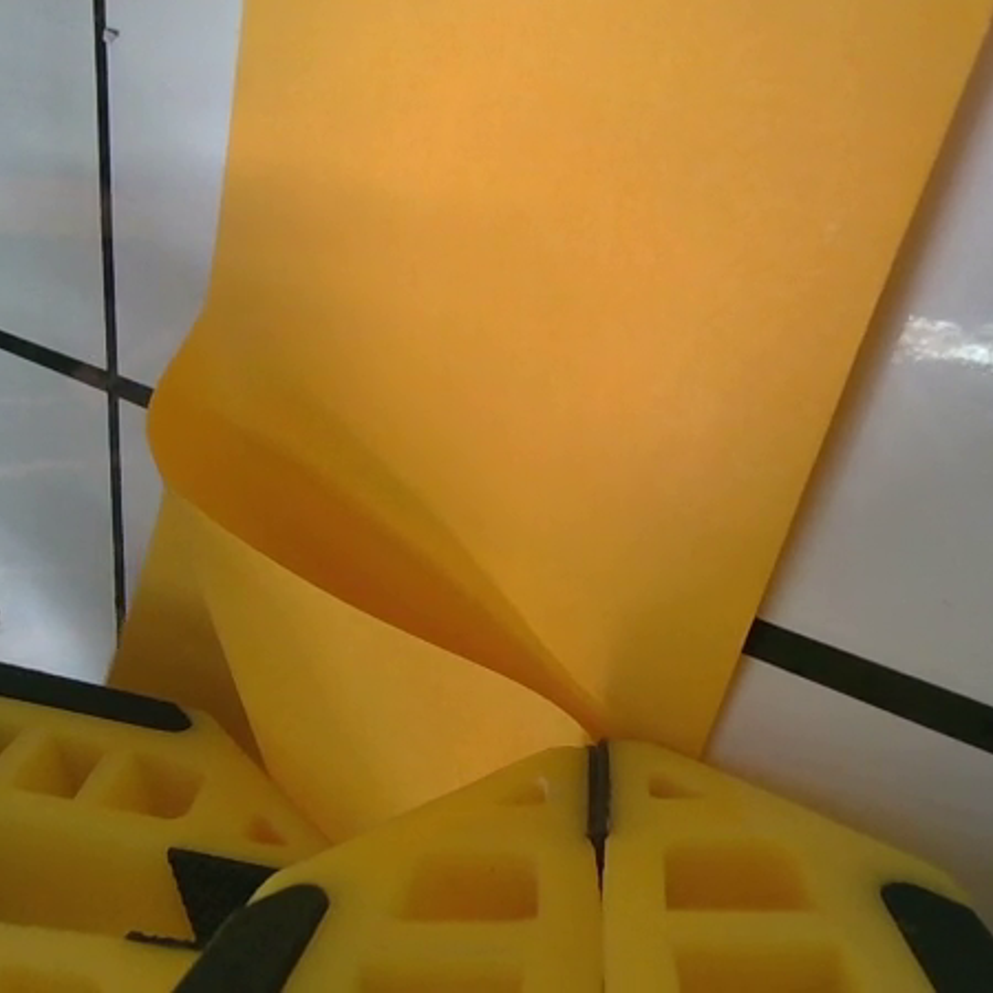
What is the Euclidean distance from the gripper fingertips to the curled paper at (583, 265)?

2.2 in

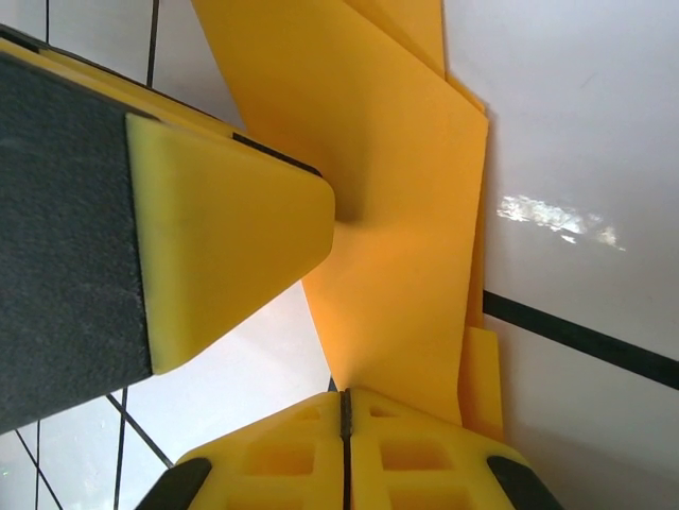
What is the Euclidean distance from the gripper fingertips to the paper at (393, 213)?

1.8 in

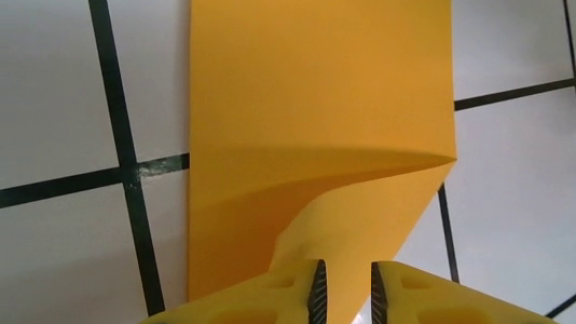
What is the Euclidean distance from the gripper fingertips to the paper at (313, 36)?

2.9 in

